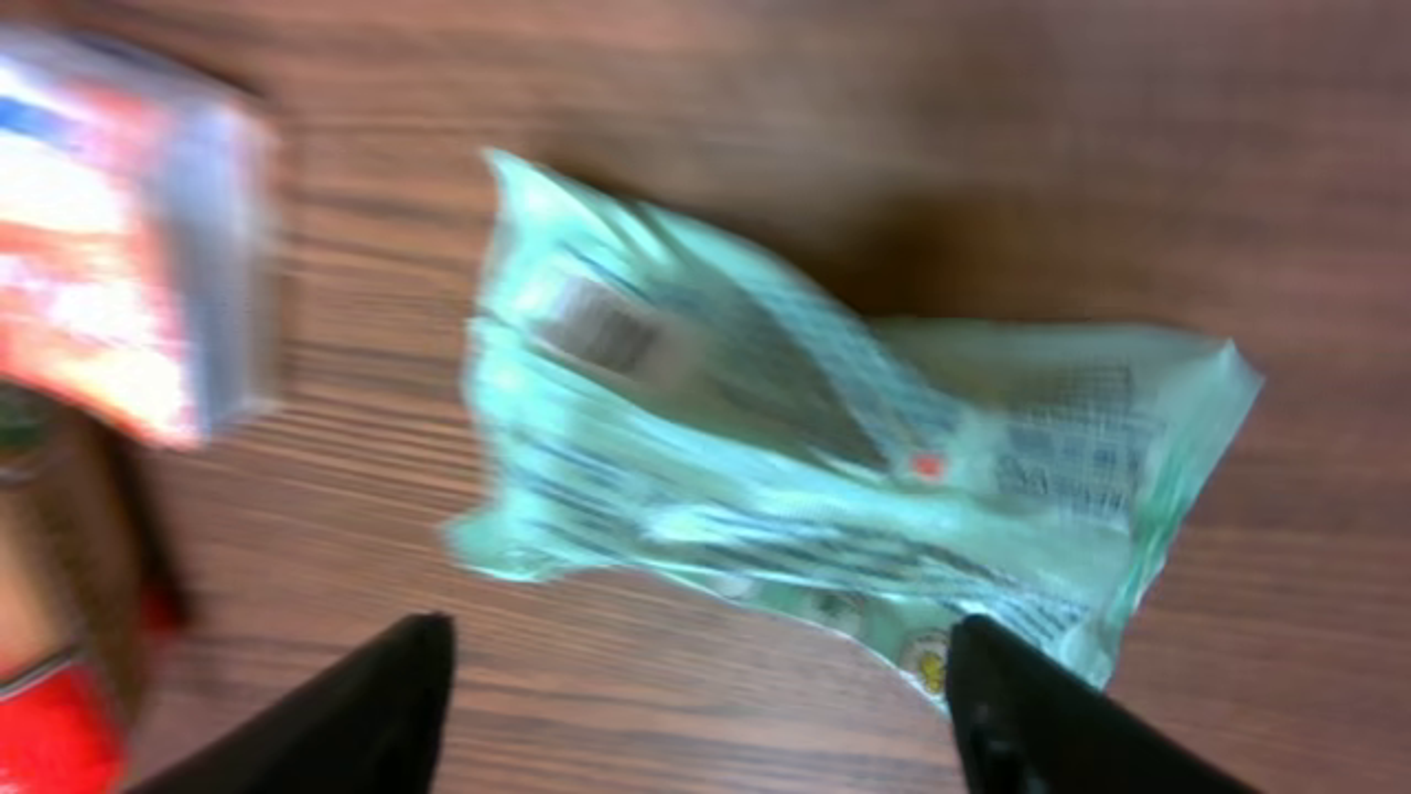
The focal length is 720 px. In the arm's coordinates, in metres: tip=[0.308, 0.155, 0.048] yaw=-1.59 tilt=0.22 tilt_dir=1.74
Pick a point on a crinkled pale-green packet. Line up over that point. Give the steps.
Crinkled pale-green packet: pixel (894, 475)
Spot straight below the gripper: (749, 482)
Offset right in the picture ~ 0.026 m
Offset up in the picture ~ 0.004 m
Picture right, in the arm's axes = (cos(yaw), sin(yaw)) = (cos(-1.59), sin(-1.59)) = (-0.019, -1.000)
Picture up, in the arm's axes = (-sin(yaw), cos(yaw)) = (1.000, -0.019)
Move = offset right * picture right + offset up * picture up = 0.026 * (-0.019, -1.000) + 0.004 * (1.000, -0.019) = (0.004, -0.026) m
New position = tip + move = (0.308, 0.155) + (0.004, -0.026) = (0.312, 0.129) m
Distance to move = sqrt(0.004**2 + (-0.026)**2) = 0.026 m
Lined up to begin with (within 0.02 m)? 0.026 >= 0.02, so no
